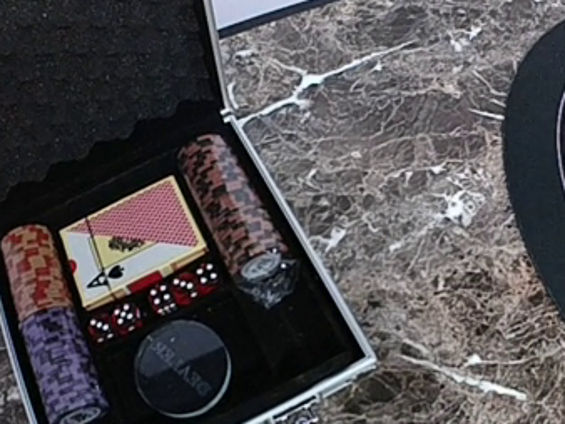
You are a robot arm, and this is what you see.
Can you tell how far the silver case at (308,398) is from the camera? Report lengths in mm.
307 mm, roughly.
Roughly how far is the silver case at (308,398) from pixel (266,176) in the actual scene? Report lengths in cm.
15.0 cm
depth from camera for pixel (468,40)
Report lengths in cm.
The camera is 48.3 cm from pixel (468,40).
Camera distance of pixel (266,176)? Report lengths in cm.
I'd estimate 38.3 cm.
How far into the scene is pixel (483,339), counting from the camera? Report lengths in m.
It's about 0.346 m away.
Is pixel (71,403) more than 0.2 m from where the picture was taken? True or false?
true
